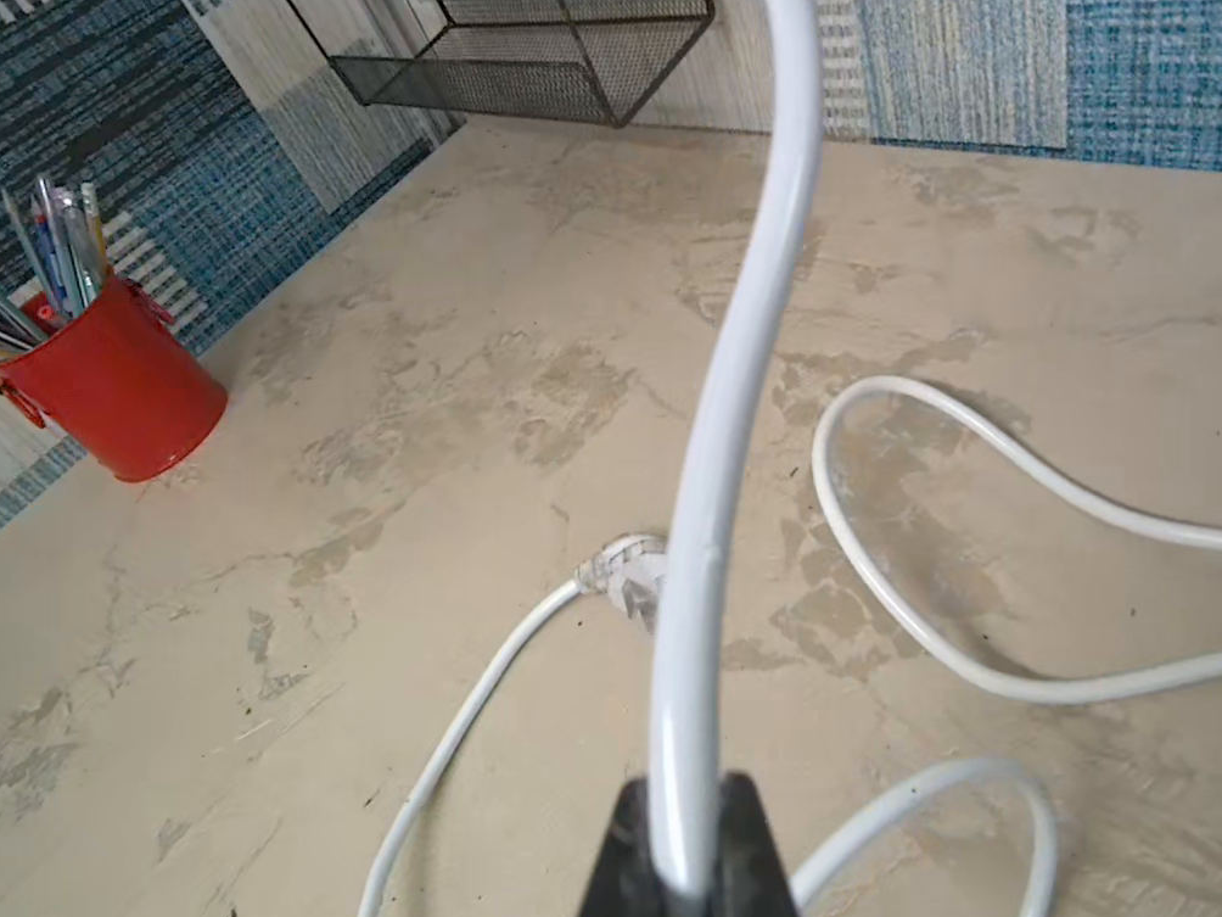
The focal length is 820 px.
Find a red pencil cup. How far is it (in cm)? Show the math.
Pixel: (116, 381)
Endpoints: (63, 326), (168, 468)
Size in the image = sqrt((168 - 63)^2 + (468 - 326)^2) = 177 px
Actual size: about 11.3 cm
Distance from the camera = focal length * actual size / size in the image = 820 * 11.3 / 177 = 52.4 cm
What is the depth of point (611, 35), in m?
0.65
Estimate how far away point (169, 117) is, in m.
0.71
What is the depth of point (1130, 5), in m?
0.43
